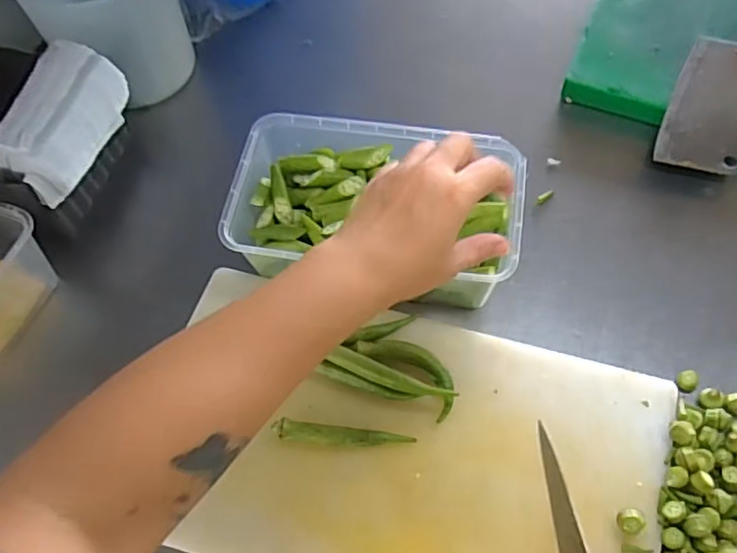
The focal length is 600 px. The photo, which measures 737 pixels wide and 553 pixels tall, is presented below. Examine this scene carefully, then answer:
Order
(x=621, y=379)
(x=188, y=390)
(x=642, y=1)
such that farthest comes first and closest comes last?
(x=642, y=1)
(x=621, y=379)
(x=188, y=390)

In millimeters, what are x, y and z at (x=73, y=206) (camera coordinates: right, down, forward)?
(-281, -61, 618)

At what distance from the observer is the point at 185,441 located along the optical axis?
0.895ft

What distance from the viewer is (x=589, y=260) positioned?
583 millimetres

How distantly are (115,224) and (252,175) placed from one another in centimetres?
19.4

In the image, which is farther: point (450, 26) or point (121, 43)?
point (450, 26)

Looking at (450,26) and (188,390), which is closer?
(188,390)

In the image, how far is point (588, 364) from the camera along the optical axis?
50.8 centimetres

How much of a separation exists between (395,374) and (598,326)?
0.677 feet

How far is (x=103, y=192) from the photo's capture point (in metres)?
0.656

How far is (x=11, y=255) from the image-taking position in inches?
20.59

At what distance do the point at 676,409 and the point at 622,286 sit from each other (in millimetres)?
135

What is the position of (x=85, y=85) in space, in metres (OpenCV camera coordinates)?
(-0.247, -0.162, 0.583)

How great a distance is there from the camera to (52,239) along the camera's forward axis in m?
0.579

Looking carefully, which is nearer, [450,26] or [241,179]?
[241,179]

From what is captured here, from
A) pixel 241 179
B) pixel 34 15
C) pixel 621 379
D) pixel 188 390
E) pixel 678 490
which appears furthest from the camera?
pixel 34 15

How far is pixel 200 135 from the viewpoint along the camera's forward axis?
0.776 meters

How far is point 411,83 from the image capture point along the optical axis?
30.47 inches

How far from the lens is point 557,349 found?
0.530 m

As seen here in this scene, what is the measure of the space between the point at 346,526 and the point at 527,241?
0.327m

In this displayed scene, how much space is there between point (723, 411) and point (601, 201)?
248 millimetres

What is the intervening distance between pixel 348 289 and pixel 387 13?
570 mm

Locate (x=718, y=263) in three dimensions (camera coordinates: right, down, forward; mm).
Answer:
(348, -10, 572)
